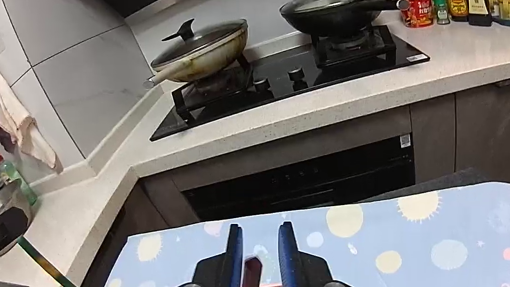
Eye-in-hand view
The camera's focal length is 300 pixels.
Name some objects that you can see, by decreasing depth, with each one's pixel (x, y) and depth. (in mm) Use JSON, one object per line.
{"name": "black gas stove", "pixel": [244, 85], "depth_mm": 848}
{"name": "black wok with lid", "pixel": [193, 56], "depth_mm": 738}

